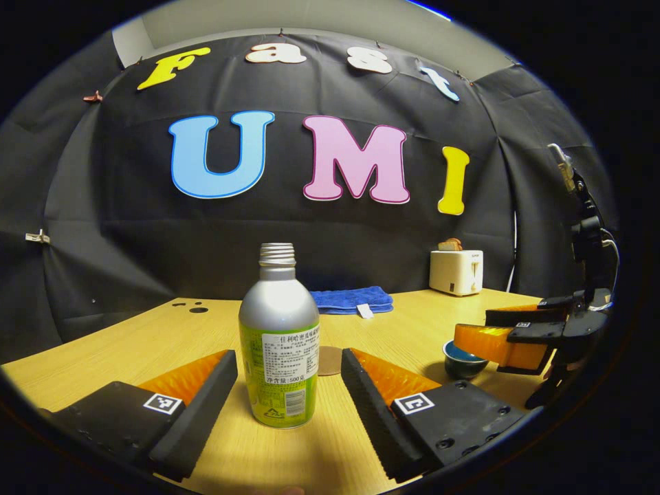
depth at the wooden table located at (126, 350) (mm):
194
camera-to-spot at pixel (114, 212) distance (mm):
402
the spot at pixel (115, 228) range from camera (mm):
410
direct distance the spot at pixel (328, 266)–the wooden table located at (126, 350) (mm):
540
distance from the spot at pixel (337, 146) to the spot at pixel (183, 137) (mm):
444
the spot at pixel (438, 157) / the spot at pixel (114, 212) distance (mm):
1083
